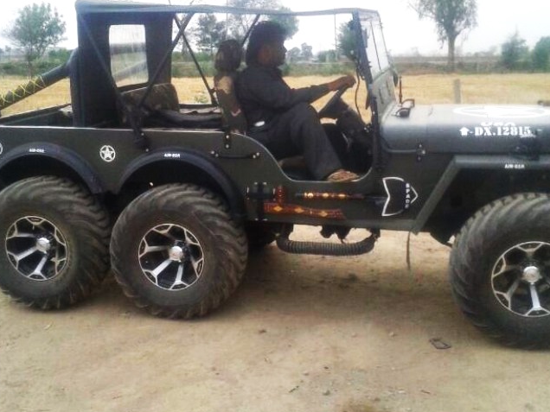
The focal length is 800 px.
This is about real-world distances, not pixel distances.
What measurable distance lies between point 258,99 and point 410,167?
1.24 meters

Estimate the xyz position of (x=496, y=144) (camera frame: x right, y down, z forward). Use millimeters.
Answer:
(1461, -404, 5269)

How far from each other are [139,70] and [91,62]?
778 millimetres

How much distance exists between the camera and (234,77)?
5.98 metres

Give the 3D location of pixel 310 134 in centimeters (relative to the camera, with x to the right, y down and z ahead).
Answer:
(25, -50, 562)

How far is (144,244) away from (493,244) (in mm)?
2425

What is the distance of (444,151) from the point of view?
211 inches

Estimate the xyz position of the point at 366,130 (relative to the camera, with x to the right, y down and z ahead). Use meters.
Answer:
(0.66, -0.54, 5.78)

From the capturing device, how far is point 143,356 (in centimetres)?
524

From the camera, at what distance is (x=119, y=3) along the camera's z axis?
5957 millimetres

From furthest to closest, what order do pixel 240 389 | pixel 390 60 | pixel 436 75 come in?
pixel 436 75 > pixel 390 60 > pixel 240 389

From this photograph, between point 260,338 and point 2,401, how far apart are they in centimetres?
173

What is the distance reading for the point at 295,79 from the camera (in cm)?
603

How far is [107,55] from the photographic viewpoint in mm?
6074

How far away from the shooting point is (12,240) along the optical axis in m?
6.14

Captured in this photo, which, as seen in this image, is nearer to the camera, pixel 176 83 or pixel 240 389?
pixel 240 389

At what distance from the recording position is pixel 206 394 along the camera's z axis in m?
4.67

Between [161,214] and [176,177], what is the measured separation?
0.44m

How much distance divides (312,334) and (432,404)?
4.08ft

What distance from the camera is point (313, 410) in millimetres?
4450

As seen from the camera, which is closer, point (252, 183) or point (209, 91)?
point (252, 183)

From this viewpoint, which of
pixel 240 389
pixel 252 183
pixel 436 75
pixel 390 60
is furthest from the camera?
pixel 436 75
